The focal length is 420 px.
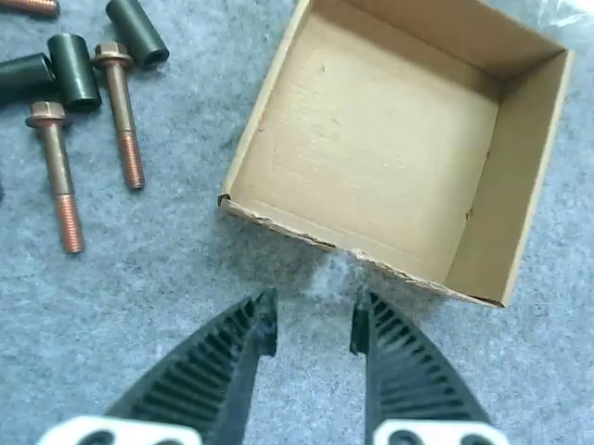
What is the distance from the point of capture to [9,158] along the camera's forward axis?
208 millimetres

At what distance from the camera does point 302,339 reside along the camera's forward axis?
9.30 inches

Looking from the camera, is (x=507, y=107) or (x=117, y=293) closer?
(x=117, y=293)

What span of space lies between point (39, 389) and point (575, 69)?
380 millimetres

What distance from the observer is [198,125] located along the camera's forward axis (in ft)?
0.755

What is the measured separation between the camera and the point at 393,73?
0.258 meters

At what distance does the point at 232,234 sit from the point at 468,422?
0.561 ft

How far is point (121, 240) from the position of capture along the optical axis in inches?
8.59

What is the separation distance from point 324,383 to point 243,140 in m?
0.143

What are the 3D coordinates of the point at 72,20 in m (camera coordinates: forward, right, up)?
(0.219, -0.123, 0.106)

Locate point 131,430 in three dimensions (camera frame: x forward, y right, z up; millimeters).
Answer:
(72, -30, -36)

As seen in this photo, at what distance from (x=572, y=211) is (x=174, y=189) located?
25.6cm

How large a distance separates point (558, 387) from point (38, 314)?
309 mm

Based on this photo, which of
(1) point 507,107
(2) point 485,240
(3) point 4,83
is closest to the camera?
(3) point 4,83

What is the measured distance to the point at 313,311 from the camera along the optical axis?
0.783 ft

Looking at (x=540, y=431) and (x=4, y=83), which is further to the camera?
(x=540, y=431)

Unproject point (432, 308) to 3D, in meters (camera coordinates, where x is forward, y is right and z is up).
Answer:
(0.255, 0.076, -0.052)

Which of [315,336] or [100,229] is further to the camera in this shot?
[315,336]

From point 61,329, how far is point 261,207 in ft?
0.385

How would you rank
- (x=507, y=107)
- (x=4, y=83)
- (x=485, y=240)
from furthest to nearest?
(x=507, y=107) → (x=485, y=240) → (x=4, y=83)

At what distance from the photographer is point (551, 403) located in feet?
0.888

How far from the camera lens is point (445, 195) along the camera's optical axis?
0.260 meters

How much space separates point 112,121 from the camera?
8.68 inches
